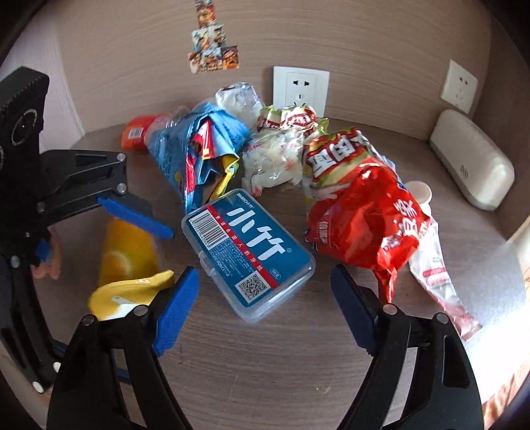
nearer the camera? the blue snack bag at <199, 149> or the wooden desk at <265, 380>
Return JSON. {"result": "wooden desk"}
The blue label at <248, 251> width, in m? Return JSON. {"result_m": 0.049}
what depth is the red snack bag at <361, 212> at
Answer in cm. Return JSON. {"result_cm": 10.2}
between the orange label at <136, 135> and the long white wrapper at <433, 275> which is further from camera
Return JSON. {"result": "orange label"}
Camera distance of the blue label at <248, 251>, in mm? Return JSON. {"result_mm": 120}
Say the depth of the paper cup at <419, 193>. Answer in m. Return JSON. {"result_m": 0.131}
